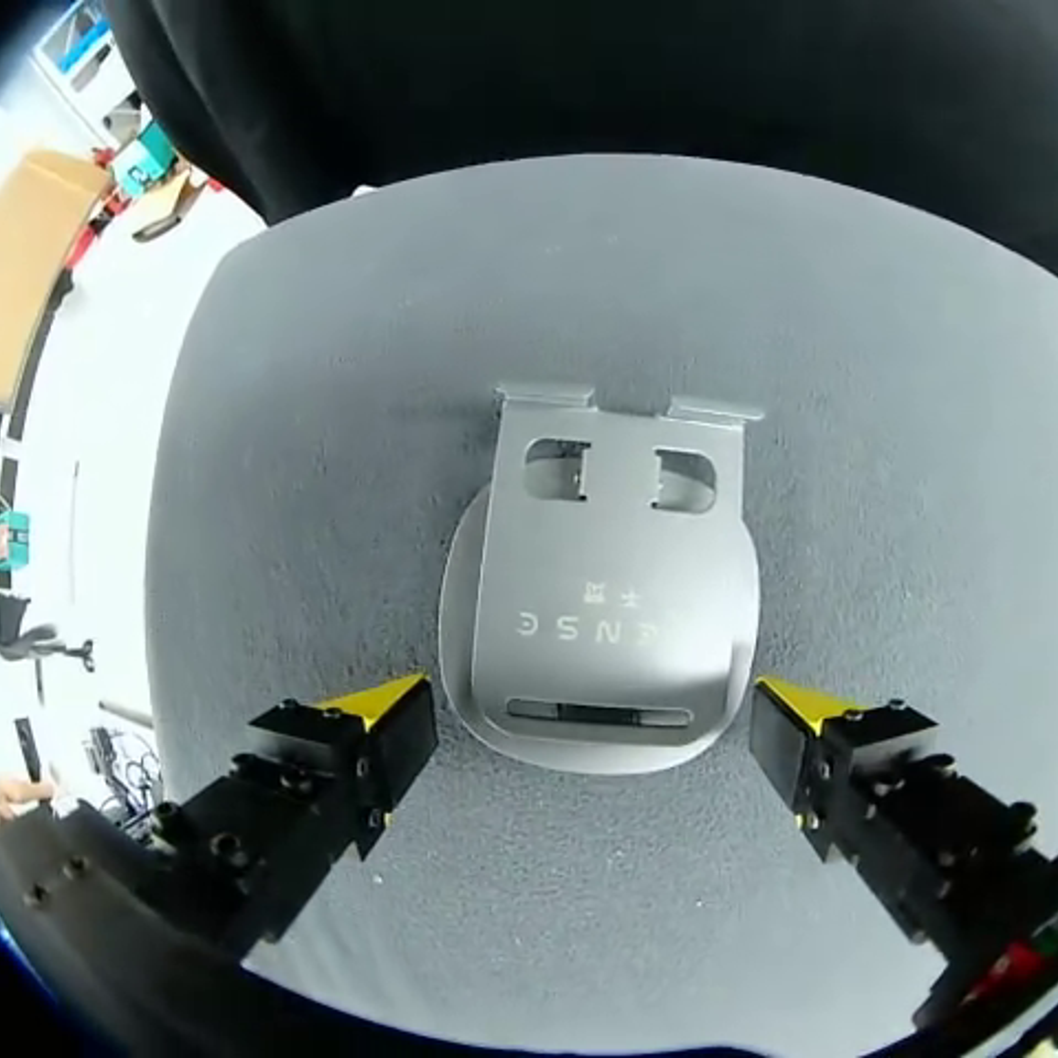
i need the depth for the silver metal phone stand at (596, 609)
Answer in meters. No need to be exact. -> ~0.10 m
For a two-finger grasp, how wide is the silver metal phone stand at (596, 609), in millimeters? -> ~82 mm
